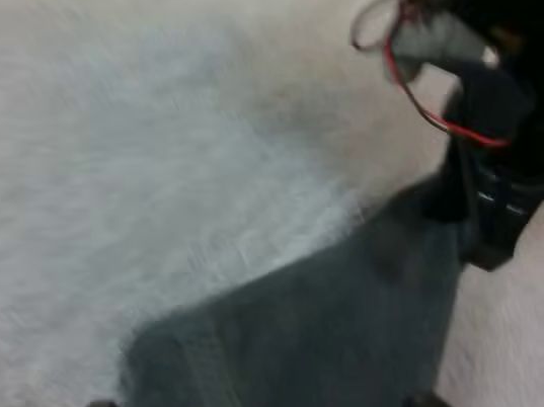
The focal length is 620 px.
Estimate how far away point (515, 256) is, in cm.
42.4
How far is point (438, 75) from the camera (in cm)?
47.1
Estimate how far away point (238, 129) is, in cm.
39.3
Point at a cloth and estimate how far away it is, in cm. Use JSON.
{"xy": [293, 370], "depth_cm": 30.3}
